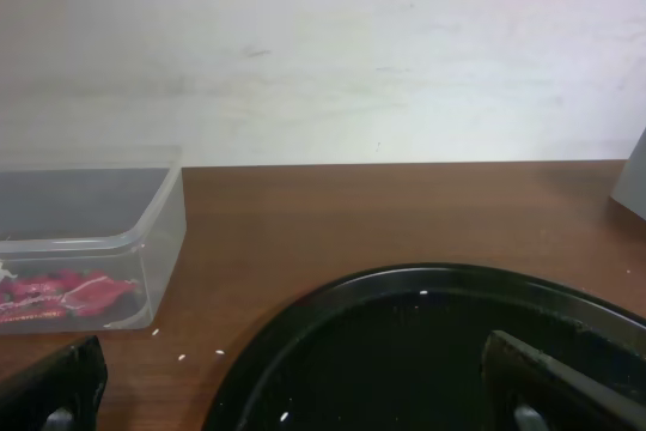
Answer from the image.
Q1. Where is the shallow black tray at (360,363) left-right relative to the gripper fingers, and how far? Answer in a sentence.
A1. The side-to-side move that centers the gripper on the shallow black tray at (360,363) is 4.8 cm right.

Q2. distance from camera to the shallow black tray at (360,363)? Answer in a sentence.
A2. The shallow black tray at (360,363) is at a depth of 29.1 cm.

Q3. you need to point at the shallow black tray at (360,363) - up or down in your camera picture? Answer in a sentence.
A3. To aim directly at the shallow black tray at (360,363), the end effector must shift, in its own camera frame, down.

